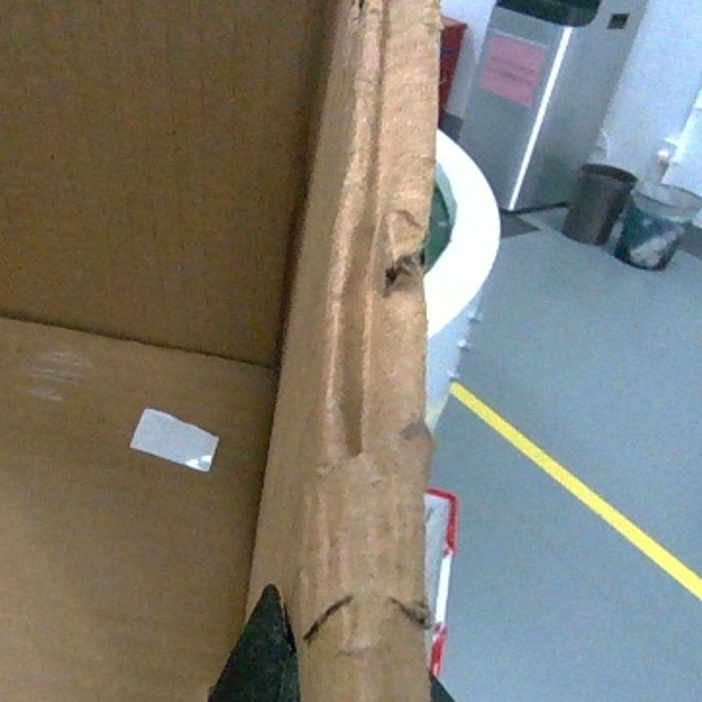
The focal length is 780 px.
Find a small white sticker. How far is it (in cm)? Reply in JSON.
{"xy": [163, 437], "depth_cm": 28.7}
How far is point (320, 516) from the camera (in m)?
0.076
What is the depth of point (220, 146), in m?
0.213
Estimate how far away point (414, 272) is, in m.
0.087
